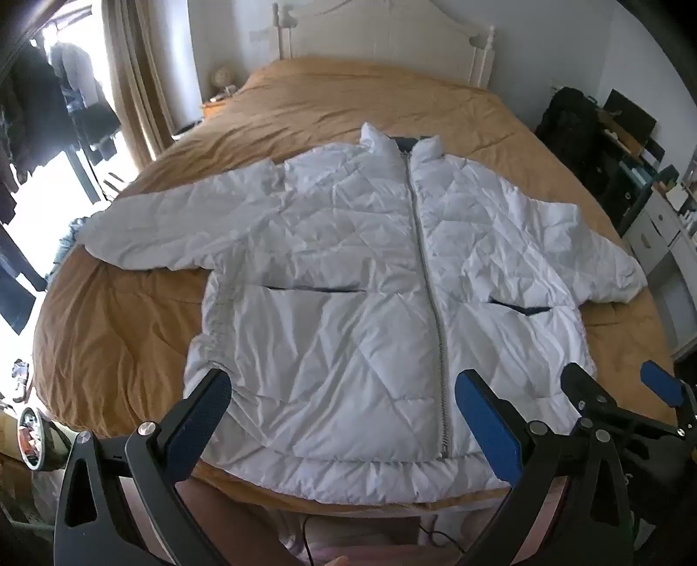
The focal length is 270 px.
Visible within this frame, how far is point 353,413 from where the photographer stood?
24.5cm

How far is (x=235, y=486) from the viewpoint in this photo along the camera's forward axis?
0.222 m

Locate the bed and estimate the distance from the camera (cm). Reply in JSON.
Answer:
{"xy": [130, 327], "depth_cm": 30.6}

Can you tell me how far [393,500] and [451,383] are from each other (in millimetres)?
140

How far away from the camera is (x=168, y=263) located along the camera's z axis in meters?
0.342

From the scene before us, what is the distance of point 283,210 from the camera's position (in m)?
0.423

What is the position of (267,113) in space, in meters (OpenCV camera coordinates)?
(-0.284, -0.651, 0.780)

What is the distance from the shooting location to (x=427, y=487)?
0.203 m

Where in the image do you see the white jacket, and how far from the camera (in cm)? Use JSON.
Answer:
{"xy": [370, 270], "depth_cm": 34.8}

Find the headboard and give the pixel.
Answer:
(384, 39)

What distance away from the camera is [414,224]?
446 millimetres

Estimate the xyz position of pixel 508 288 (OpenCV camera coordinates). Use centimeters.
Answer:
(24.8, -0.6, 35.3)

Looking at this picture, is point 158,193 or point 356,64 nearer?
point 158,193

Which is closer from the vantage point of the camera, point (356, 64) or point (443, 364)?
point (443, 364)

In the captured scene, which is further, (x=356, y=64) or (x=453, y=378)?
(x=356, y=64)

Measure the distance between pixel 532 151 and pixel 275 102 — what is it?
1029 mm

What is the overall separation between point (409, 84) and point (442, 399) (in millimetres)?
1507

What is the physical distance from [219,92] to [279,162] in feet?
5.422

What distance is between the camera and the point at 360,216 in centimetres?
43.1

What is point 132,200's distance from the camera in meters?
0.441
